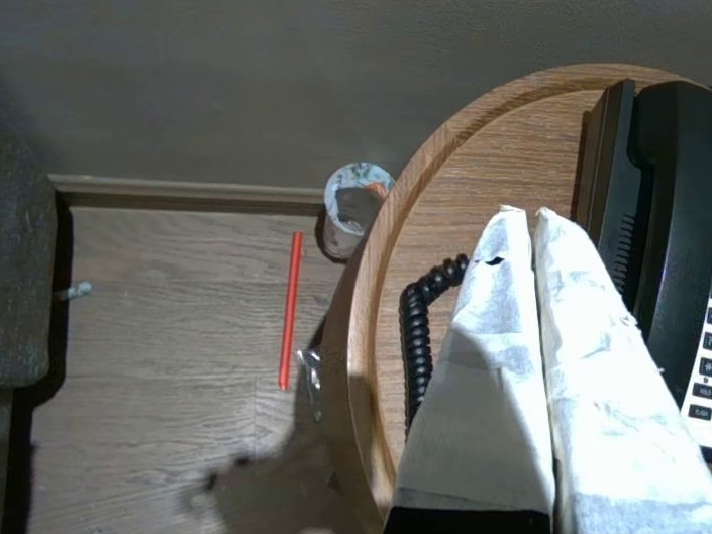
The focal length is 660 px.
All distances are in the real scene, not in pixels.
1. Quick check: how far is the point at <693, 287> from the point at <156, 430>? Answer in a sentence.
Going straight from the point at <693, 287> to the point at <156, 430> covers 781 mm.
2. What's the straight distance from the point at <361, 290> over to the point at <340, 203>? Reply in plain English.
Straight-line distance, the point at <361, 290> to the point at <340, 203>: 492 mm.
3. Is the point at <693, 287> more than 100 mm from where the picture was taken? Reply YES or NO.
YES
4. how far away is the point at <156, 430> from the camera in this shot
Answer in a sentence.
Measured from the camera, the point at <156, 430> is 932 mm away.
5. Tell me the distance from the viewpoint to the point at <665, 205>. Answer in a sentence.
Looking through the camera, the point at <665, 205> is about 333 mm away.
